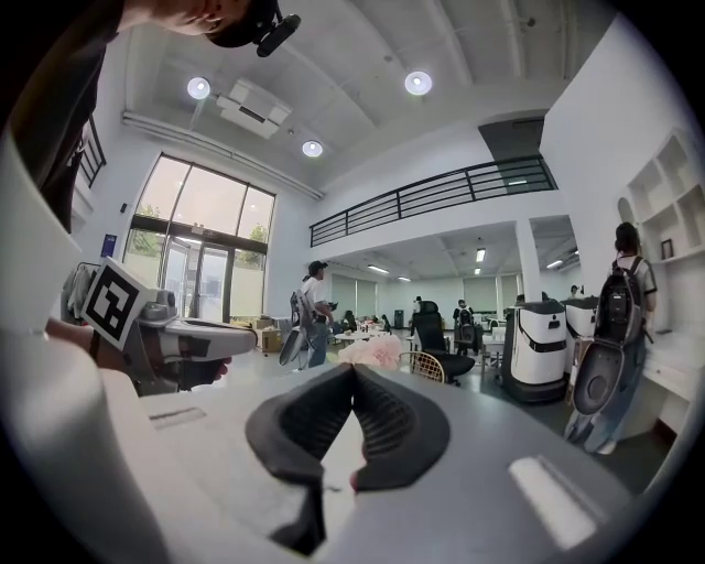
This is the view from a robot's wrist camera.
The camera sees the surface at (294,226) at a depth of 16.6 ft.
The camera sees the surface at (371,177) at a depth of 13.6 ft.
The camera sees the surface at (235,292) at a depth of 13.0 ft.
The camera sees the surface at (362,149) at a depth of 13.9 ft.
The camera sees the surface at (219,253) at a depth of 12.1 ft.
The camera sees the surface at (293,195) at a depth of 16.6 ft.
